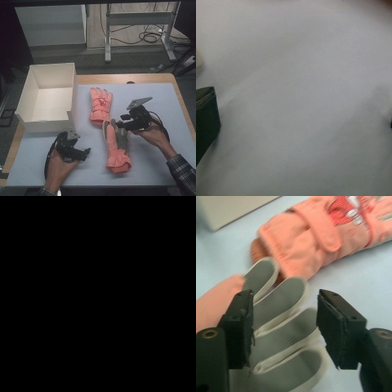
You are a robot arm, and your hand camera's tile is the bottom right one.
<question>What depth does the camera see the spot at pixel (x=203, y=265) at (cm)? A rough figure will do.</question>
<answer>Depth: 21 cm.</answer>
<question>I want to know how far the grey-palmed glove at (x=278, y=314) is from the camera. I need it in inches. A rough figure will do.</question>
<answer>Around 6 in.</answer>
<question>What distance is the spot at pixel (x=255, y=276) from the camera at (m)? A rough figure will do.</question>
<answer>Maybe 0.16 m.</answer>
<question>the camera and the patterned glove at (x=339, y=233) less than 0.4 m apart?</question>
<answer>yes</answer>
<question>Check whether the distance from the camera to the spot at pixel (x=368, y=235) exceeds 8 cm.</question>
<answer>yes</answer>
